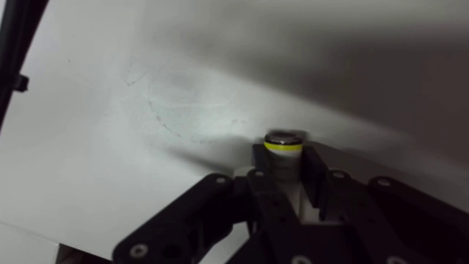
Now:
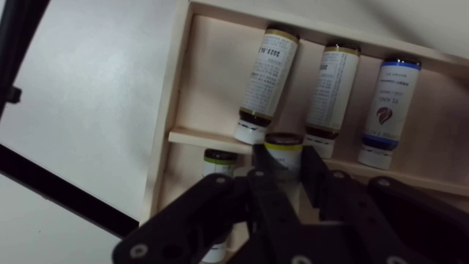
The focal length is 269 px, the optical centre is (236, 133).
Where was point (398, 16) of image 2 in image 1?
out of view
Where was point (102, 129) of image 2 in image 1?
out of view
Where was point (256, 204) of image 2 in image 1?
on the gripper
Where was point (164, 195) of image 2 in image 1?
out of view
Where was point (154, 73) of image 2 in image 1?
out of view
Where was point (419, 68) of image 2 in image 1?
out of view
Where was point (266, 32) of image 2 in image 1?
out of view
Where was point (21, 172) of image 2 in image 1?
out of view
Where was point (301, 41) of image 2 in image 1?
out of view
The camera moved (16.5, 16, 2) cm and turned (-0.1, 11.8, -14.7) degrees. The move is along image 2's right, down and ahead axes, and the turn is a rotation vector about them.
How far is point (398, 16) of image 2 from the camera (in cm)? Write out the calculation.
Same point in image 1: out of view, so can't triangulate
Estimated depth ≈ 19.7 cm
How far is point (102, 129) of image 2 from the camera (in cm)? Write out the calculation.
Same point in image 1: out of view, so can't triangulate
Estimated depth ≈ 19.1 cm
